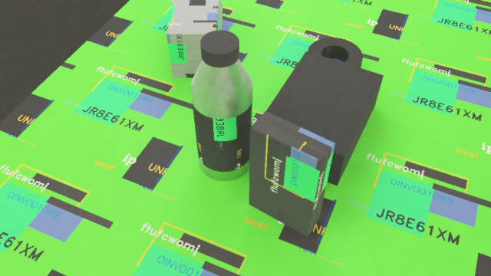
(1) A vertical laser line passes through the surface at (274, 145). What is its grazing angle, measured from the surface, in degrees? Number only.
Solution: 0
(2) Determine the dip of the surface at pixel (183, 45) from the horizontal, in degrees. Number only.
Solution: 90
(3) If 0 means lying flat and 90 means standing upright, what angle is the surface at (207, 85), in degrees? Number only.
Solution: 66
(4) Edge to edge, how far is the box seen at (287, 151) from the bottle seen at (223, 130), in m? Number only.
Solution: 0.023
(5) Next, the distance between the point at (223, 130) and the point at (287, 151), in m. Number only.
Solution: 0.072
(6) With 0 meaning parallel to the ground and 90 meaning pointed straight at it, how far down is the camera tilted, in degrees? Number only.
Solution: 49
